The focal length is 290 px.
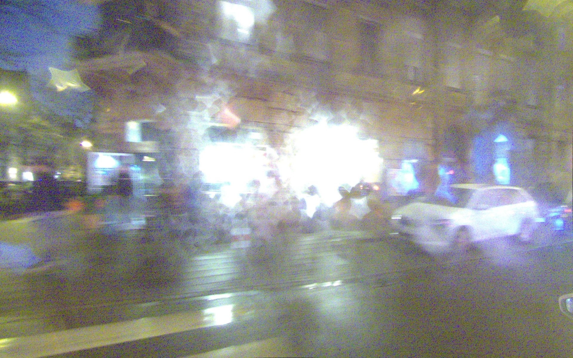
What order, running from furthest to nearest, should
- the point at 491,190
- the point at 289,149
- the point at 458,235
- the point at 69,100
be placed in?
the point at 69,100 > the point at 289,149 > the point at 491,190 > the point at 458,235

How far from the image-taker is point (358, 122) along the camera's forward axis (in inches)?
438

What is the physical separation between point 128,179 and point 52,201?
3194mm

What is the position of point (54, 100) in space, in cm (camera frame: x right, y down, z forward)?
(-2554, -845, 3209)

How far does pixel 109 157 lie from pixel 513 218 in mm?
11198

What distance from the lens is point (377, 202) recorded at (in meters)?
11.4

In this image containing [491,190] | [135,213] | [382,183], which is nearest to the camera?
[491,190]

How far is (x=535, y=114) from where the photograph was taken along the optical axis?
16425mm

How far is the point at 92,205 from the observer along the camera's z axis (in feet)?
26.5

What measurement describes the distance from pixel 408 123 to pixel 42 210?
39.4ft

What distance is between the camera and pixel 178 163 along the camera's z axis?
27.0ft

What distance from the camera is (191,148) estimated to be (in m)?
8.34

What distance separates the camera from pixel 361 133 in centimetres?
1110

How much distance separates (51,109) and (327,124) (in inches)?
1380

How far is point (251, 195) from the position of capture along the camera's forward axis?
361 inches

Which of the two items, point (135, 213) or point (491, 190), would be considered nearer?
point (491, 190)

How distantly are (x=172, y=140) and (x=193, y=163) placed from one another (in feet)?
2.68

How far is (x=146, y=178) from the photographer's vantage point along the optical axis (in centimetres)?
1277

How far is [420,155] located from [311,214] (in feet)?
29.1

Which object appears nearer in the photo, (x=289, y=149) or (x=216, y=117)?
(x=216, y=117)

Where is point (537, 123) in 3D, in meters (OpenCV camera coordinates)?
(13.98, -3.10, 16.49)

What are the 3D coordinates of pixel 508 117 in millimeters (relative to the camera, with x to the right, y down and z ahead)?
(11339, -3138, 15179)
